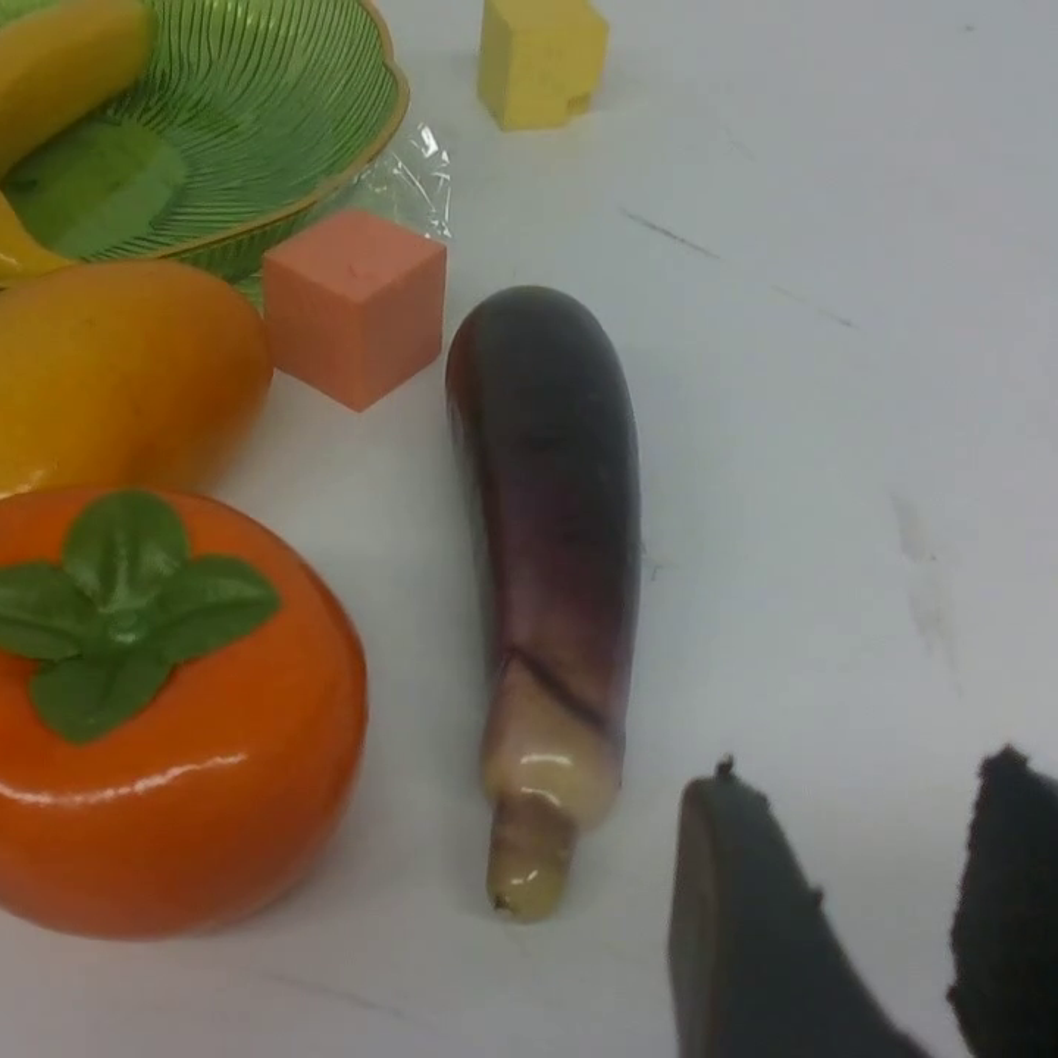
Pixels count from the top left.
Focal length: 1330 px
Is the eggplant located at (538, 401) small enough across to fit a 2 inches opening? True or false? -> True.
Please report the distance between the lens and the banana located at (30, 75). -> 17.1 inches.
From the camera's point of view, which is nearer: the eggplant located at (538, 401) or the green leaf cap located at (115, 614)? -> The green leaf cap.
